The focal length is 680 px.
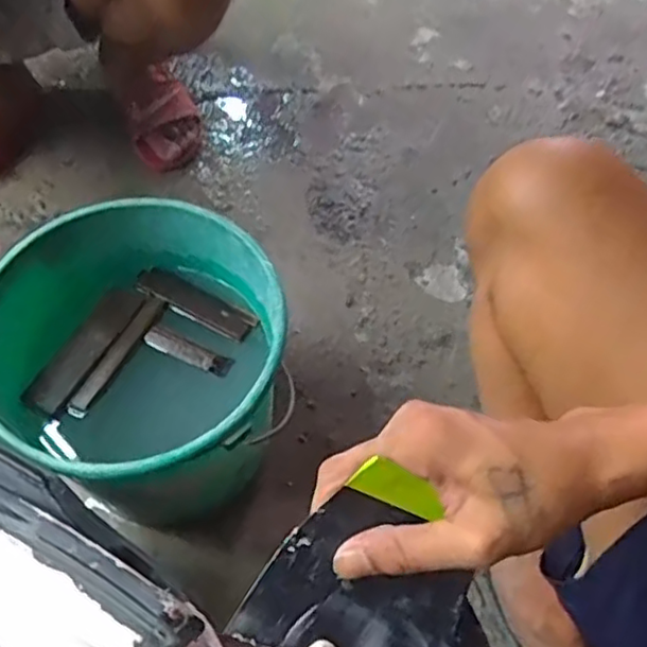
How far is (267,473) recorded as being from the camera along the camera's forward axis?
30.66 inches

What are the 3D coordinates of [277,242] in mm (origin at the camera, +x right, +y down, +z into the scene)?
(-66, -115, 964)

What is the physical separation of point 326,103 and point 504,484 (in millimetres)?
956

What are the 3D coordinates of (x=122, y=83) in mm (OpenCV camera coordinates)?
(-308, -368, 1037)

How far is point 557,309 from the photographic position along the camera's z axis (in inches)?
16.14

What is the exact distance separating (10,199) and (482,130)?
2.414 feet

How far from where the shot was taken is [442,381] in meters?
0.868

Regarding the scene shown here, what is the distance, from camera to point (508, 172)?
1.459ft

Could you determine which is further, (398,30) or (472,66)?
(398,30)

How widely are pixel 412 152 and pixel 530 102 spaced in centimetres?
26.4

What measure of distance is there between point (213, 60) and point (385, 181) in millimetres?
388

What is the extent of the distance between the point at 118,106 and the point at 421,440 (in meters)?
0.949

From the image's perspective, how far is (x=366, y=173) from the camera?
3.411 feet

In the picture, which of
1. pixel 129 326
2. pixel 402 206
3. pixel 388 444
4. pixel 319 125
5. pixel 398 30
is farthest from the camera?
pixel 398 30

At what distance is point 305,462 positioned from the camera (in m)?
0.789

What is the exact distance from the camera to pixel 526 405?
0.489 metres

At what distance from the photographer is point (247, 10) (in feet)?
3.982

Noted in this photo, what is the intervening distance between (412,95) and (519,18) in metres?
0.286

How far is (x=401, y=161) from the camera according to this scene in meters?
1.053

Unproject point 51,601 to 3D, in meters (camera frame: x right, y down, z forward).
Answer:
(-0.194, 0.198, 0.482)

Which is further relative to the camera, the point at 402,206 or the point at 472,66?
the point at 472,66

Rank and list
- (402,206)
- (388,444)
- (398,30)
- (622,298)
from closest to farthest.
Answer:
(388,444) < (622,298) < (402,206) < (398,30)

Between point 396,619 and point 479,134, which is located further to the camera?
point 479,134
